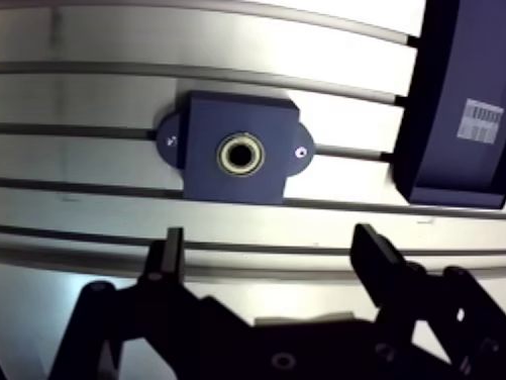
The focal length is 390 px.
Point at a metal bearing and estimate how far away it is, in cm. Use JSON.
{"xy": [240, 156], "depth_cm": 27.2}
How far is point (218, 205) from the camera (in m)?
0.319
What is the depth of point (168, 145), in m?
0.280
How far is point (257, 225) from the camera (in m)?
0.329
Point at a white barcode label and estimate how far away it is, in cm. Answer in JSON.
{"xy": [481, 119], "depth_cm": 27.3}
